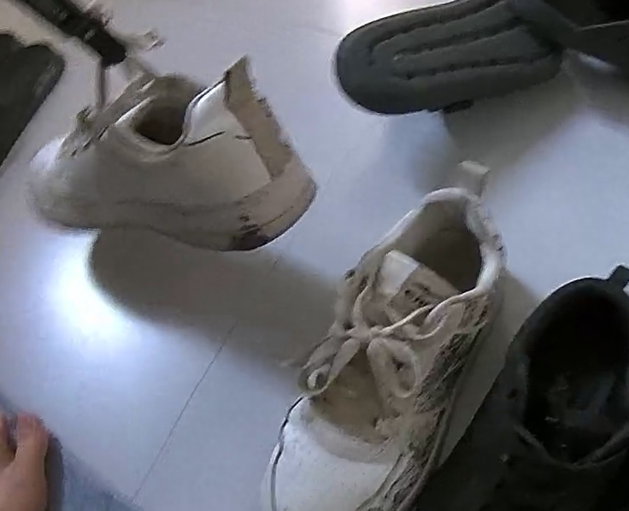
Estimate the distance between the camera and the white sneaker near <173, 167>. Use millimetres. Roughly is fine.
387 millimeters.
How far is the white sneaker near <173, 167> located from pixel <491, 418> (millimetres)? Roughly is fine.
257 millimeters.
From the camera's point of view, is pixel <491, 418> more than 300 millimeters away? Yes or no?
Yes.
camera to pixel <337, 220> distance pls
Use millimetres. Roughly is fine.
581 millimeters.
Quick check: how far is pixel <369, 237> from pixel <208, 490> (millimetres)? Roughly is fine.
257 millimeters.
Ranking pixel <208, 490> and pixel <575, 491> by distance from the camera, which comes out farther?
Pixel <208, 490>.
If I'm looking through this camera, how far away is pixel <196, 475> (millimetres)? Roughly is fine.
467 millimeters.
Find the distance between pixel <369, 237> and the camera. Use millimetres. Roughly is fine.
567 millimeters.
